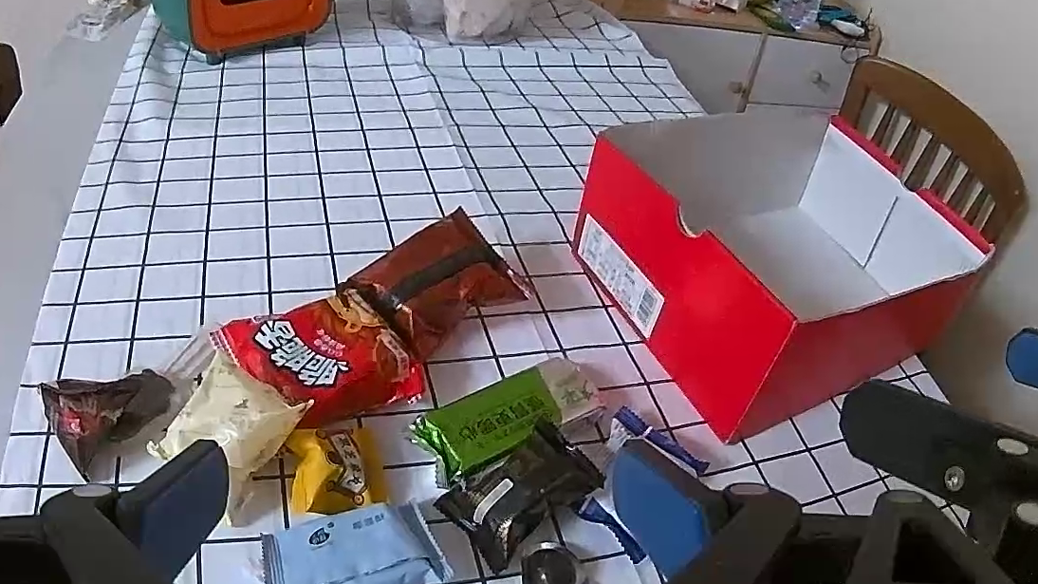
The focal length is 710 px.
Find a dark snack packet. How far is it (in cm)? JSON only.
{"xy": [500, 502], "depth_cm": 34.6}
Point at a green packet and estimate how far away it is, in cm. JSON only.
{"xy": [484, 425], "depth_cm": 39.2}
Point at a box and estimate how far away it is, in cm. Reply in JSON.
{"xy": [769, 254], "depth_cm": 57.4}
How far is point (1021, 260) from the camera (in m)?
0.828
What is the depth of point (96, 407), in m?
0.358
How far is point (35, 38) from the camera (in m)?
1.093
